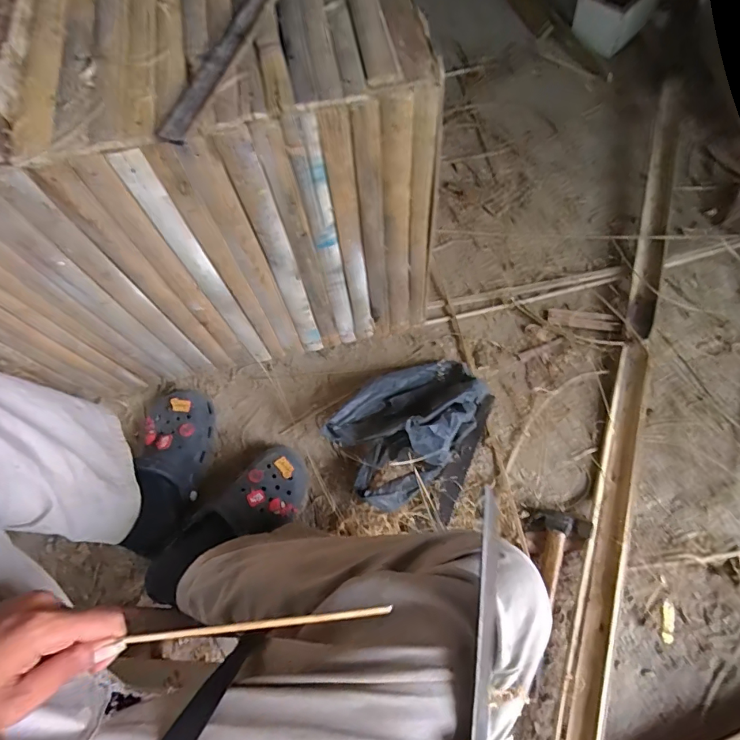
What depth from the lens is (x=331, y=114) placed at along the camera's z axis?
0.383 metres

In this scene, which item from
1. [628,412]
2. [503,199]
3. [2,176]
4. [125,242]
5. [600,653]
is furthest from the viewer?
[503,199]

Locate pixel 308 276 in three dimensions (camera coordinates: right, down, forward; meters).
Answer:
(-0.077, -0.117, 0.573)

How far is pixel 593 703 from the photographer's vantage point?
0.533 m

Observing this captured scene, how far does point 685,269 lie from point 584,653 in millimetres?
673

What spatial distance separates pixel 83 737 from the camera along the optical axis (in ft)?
1.026

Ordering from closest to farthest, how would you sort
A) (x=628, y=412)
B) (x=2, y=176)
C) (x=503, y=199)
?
(x=2, y=176) → (x=628, y=412) → (x=503, y=199)

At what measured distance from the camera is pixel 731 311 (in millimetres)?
763

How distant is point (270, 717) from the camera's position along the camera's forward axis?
32.8 cm

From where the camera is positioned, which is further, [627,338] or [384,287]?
[627,338]

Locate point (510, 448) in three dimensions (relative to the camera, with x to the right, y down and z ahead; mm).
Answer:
(221, 123, 681)

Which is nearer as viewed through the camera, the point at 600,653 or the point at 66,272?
the point at 66,272

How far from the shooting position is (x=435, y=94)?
15.14 inches

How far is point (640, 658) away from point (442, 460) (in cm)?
38.7

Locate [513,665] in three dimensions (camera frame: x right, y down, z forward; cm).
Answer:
(11.0, 22.5, 32.5)

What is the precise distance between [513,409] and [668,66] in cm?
92.5

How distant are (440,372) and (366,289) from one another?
0.194 meters

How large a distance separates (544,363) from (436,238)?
0.315 m

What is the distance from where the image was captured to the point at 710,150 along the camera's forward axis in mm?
923

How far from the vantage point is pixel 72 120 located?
1.250 feet

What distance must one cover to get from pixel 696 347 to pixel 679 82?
65.8cm

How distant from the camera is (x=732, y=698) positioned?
1.746 ft

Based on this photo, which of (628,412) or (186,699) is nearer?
(186,699)
